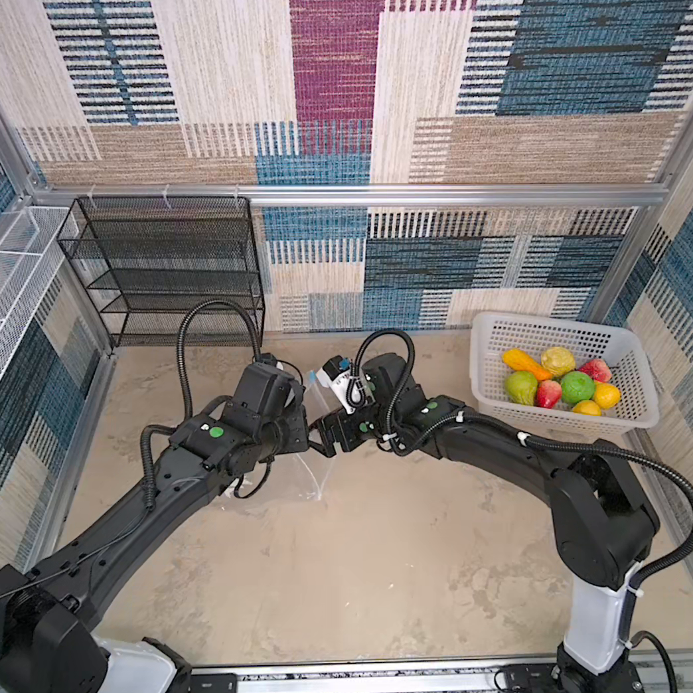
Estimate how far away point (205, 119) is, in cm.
86.2
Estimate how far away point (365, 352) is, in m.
0.805
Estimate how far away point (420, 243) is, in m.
1.084
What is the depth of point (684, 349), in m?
0.939
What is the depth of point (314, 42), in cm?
77.1
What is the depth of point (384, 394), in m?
0.735
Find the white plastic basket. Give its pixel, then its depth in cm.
(589, 372), 107.9 cm
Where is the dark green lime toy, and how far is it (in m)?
(577, 387), 1.041 m
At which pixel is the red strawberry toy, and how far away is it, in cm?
(549, 392), 103.8 cm
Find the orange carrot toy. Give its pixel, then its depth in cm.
(516, 359), 111.9 cm
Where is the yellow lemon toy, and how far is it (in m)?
(606, 395), 1.037 m
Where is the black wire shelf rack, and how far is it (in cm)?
(160, 271), 111.2 cm
